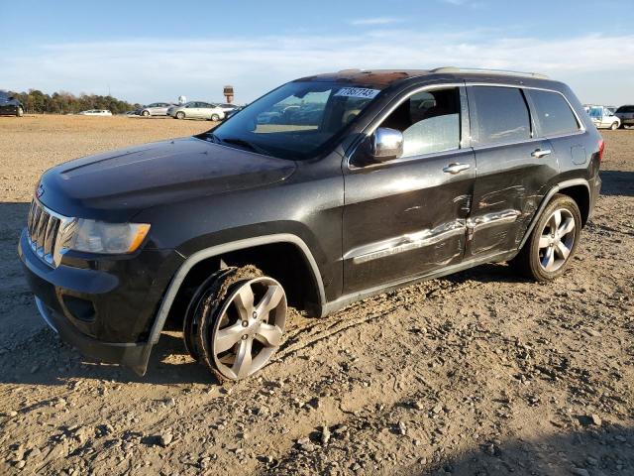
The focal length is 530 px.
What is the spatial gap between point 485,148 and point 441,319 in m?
1.37

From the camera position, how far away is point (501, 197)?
4.20 metres

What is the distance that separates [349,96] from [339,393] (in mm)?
2083

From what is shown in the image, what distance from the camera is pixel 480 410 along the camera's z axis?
9.64ft

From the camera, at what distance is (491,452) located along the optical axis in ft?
8.53

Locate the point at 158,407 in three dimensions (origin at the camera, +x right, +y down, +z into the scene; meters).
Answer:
(-0.87, 0.93, 2.90)

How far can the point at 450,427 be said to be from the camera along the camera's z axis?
110 inches

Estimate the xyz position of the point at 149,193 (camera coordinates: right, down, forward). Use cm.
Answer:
(-88, -23, 278)

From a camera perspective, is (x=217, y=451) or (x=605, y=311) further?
(x=605, y=311)

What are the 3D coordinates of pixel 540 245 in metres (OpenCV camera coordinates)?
(2.02, 0.07, 4.77)

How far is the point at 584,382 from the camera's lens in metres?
3.25

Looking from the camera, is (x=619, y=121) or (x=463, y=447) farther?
(x=619, y=121)

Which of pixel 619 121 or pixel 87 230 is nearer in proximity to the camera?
pixel 87 230

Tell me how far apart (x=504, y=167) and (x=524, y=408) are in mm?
1959

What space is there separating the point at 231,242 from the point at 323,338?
120 centimetres

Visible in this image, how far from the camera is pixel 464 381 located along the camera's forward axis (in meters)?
3.23

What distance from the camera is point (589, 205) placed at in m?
5.11

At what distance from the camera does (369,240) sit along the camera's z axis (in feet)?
11.3

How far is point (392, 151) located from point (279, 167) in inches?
28.8

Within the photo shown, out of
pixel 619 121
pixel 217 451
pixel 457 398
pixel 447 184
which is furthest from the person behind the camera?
pixel 619 121

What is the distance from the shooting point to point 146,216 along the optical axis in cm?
265

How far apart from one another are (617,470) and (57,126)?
88.0ft

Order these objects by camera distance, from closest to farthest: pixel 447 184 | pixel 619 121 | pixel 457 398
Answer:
pixel 457 398 < pixel 447 184 < pixel 619 121
